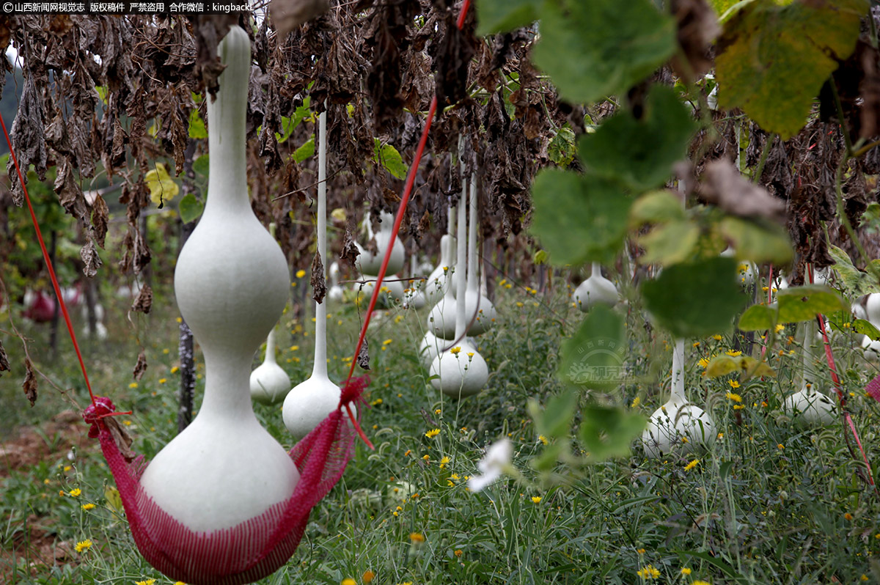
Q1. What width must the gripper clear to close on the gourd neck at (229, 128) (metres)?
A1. 0.05 metres wide.

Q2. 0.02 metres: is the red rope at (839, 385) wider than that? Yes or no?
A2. no

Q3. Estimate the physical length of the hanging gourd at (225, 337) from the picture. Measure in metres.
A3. I make the hanging gourd at (225, 337) about 0.69 metres.

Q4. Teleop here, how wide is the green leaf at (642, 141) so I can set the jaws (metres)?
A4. About 0.11 metres across.

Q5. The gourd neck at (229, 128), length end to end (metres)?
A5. It measures roughly 0.25 metres.

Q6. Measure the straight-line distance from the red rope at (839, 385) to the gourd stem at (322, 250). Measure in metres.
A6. Roughly 1.31 metres.

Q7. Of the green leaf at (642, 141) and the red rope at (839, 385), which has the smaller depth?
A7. Going with the green leaf.

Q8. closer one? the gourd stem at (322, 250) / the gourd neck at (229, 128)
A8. The nearer one is the gourd neck.

